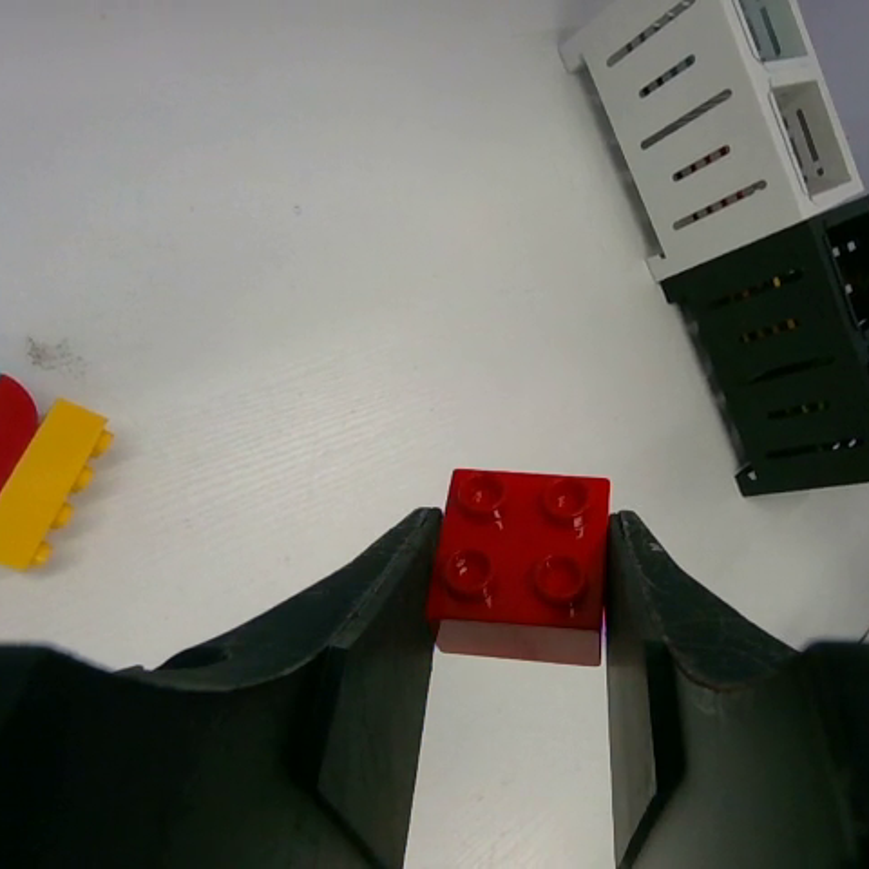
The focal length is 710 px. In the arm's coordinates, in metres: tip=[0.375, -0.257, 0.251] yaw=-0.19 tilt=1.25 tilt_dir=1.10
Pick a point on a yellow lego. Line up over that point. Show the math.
Yellow lego: at (71, 435)
Spot straight below the gripper: (515, 525)
Error right in the picture ≈ -0.065 m
Error up in the picture ≈ 0.050 m
Picture right, in the arm's axes = (cos(yaw), sin(yaw)) = (cos(-0.19), sin(-0.19)) = (0.982, -0.189)
Picture up, in the arm's axes = (-sin(yaw), cos(yaw)) = (0.189, 0.982)
Move = error right × picture right + error up × picture up = -0.065 × (0.982, -0.189) + 0.050 × (0.189, 0.982) = (-0.054, 0.061) m
Target = tip + move = (0.375, -0.257) + (-0.054, 0.061) = (0.321, -0.196) m
Length of the move = √((-0.054)² + 0.061²) = 0.081 m
Lined up to begin with (within 0.02 m)? 0.081 ≥ 0.02, so no
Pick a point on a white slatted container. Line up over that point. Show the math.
White slatted container: at (716, 98)
Spot straight below the gripper: (515, 525)
Error right in the picture ≈ 0.241 m
Error up in the picture ≈ 0.315 m
Picture right, in the arm's axes = (cos(yaw), sin(yaw)) = (cos(-0.19), sin(-0.19)) = (0.982, -0.189)
Picture up, in the arm's axes = (-sin(yaw), cos(yaw)) = (0.189, 0.982)
Move = error right × picture right + error up × picture up = 0.241 × (0.982, -0.189) + 0.315 × (0.189, 0.982) = (0.296, 0.264) m
Target = tip + move = (0.375, -0.257) + (0.296, 0.264) = (0.671, 0.007) m
Length of the move = √(0.296² + 0.264²) = 0.397 m
Lined up to begin with (within 0.02 m)? 0.397 ≥ 0.02, so no
